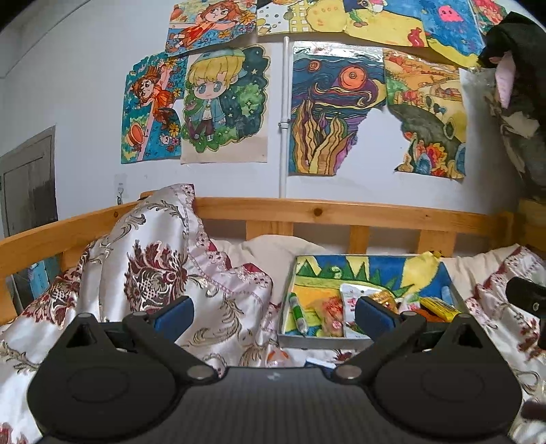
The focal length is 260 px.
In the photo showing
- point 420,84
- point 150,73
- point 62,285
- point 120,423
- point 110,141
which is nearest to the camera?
point 120,423

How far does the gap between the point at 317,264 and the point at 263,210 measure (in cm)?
18.4

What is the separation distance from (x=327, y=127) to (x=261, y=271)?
1.314ft

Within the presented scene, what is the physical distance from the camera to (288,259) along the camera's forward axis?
1.897ft

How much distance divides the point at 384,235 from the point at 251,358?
0.446 m

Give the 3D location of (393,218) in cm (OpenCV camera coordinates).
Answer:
(28.9, -4.7, 57.0)

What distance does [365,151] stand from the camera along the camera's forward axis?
607 mm

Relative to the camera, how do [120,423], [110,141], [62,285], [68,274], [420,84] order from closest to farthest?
[120,423] < [62,285] < [68,274] < [420,84] < [110,141]

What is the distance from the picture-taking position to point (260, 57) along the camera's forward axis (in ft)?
1.894

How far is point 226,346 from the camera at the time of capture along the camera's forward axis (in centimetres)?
31.8

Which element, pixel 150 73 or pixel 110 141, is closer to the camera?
pixel 150 73

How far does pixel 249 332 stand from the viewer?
36.3 cm

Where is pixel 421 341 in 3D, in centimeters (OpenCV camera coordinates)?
(5.6, 4.0, 8.0)

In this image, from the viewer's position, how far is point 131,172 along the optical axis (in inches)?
28.12

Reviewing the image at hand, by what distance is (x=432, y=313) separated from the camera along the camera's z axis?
1.266ft

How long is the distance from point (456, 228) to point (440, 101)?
1.184 feet

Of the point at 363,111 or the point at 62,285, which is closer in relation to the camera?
the point at 62,285

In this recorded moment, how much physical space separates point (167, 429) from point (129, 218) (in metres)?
0.462

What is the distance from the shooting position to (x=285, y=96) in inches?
23.51

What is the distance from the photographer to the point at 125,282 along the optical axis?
29.1 cm

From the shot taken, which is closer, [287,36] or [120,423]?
[120,423]

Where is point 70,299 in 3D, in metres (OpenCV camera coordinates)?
(-0.264, 0.079, 0.241)

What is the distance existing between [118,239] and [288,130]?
1.579 feet
